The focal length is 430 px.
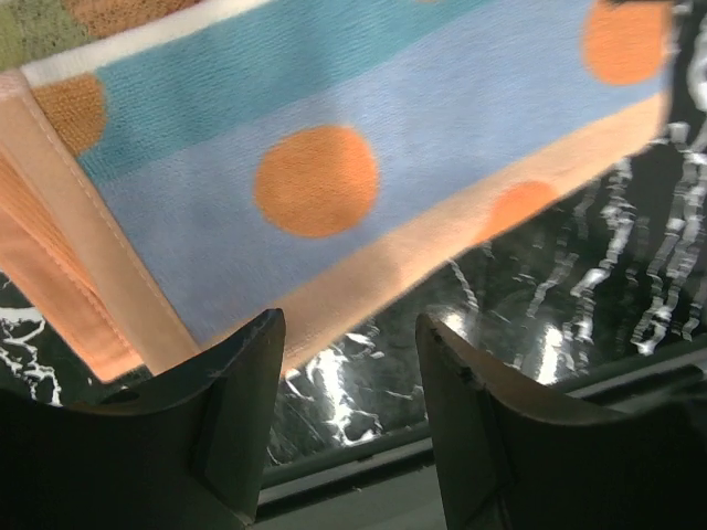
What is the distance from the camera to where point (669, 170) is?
0.230 metres

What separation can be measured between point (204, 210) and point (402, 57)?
0.085m

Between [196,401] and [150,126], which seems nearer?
[196,401]

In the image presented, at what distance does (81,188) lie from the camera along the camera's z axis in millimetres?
133

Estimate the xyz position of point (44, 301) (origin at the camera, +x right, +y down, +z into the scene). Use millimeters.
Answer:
(-106, 11, 145)

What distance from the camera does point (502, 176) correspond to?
174 millimetres

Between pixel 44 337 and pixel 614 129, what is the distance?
25.2 cm

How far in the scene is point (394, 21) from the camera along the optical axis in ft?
0.457

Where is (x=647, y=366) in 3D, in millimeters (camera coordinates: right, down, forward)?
(215, 71, 313)

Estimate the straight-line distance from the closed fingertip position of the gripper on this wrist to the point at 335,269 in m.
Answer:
0.025

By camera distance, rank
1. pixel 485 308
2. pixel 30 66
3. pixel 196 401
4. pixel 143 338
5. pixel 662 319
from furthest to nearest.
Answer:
pixel 662 319 → pixel 485 308 → pixel 143 338 → pixel 30 66 → pixel 196 401

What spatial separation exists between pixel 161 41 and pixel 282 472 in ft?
0.732

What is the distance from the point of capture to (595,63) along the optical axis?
0.546ft

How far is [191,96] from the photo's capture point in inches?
5.20

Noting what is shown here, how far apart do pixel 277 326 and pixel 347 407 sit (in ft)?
0.398

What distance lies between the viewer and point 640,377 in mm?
317

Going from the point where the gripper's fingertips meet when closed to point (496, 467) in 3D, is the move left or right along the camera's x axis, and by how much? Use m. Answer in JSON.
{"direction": "right", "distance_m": 0.025}

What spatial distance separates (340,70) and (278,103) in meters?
0.023

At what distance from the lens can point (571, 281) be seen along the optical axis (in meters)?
0.247

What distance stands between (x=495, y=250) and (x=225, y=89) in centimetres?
14.9

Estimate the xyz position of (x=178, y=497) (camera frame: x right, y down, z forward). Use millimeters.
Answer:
(-28, 36, 67)

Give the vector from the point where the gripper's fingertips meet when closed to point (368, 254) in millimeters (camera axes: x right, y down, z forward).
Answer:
(7, -25, 18)

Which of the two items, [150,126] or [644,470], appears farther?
[150,126]

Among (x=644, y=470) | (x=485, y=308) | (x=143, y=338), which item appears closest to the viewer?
(x=644, y=470)

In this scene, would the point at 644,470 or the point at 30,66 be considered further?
the point at 30,66

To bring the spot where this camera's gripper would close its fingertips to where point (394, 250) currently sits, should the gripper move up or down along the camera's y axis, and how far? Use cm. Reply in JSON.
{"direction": "up", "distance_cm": 2.7}

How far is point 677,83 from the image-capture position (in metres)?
0.206
